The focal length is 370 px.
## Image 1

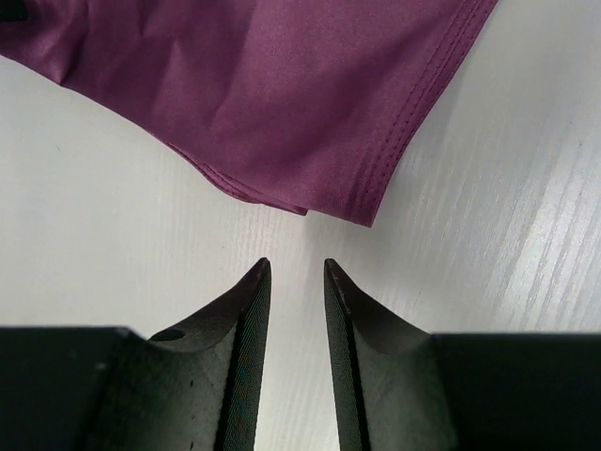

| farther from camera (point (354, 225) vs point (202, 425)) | point (354, 225) |
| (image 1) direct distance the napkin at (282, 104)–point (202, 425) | 14.6 cm |
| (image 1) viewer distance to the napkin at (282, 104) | 17.5 cm |
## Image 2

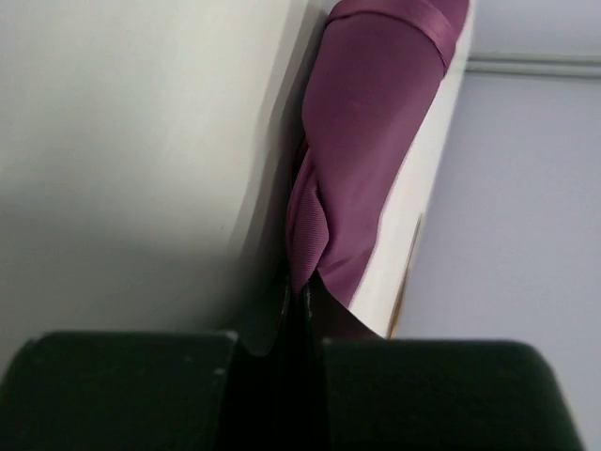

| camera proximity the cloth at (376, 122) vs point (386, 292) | the cloth at (376, 122) |
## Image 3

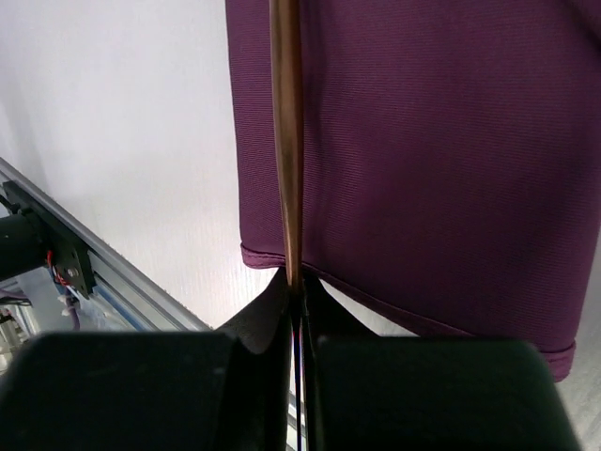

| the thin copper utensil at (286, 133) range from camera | 10.2 cm |
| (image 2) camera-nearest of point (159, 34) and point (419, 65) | point (159, 34) |
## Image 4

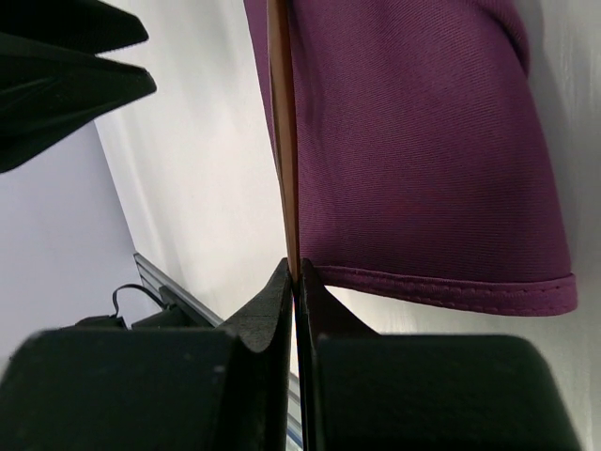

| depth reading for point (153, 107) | 34.5 cm |
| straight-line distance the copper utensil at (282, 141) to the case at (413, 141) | 4.6 cm |
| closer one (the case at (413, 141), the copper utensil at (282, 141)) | the case |
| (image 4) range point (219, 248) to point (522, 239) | 25.5 cm |
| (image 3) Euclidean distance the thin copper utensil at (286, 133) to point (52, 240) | 38.2 cm |
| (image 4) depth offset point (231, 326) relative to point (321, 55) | -4.2 cm |
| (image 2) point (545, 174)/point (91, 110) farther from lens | point (545, 174) |
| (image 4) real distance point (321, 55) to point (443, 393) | 11.8 cm |
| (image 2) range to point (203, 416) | 2.9 cm |
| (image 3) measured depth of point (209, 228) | 19.5 cm |
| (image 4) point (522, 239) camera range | 8.8 cm |
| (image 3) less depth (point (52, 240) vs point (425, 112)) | point (425, 112) |
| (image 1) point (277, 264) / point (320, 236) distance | 2.9 cm |
